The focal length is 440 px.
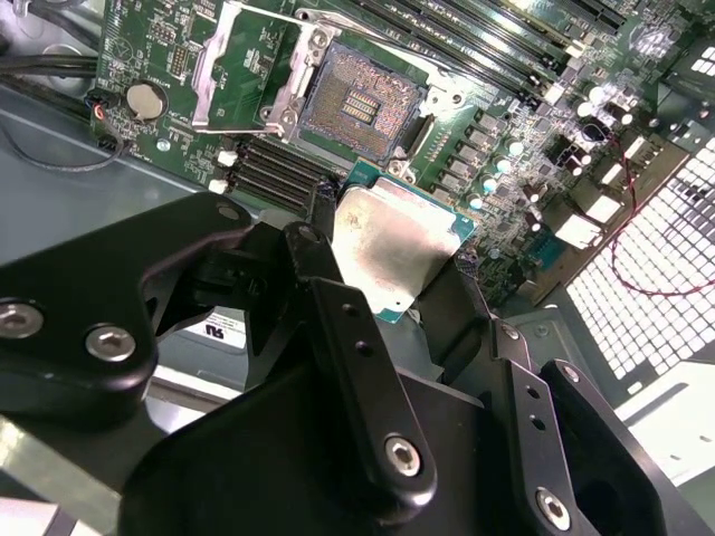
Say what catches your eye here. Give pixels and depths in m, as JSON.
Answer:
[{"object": "cpu cover", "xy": [251, 65], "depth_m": 0.244}]

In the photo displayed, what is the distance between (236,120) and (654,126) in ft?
0.793

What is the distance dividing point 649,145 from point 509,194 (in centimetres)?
8.0

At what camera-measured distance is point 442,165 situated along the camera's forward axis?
27.5 centimetres

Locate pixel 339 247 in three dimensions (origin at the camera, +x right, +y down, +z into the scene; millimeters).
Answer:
(-6, -6, 147)

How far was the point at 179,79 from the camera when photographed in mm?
250

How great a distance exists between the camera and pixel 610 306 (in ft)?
0.800

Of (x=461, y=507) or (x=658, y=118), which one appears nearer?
(x=461, y=507)

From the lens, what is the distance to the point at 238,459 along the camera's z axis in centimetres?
6.1

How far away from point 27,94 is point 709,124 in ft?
1.279

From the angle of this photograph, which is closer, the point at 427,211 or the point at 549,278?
the point at 427,211

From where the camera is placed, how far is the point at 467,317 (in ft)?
0.423

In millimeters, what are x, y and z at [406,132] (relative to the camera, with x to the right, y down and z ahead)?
(30, -79, 262)

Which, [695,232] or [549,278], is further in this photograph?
[549,278]

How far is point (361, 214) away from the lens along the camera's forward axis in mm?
142

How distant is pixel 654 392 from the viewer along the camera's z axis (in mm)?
191

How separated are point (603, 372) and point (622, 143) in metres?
0.133

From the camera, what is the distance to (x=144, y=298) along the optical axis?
73mm
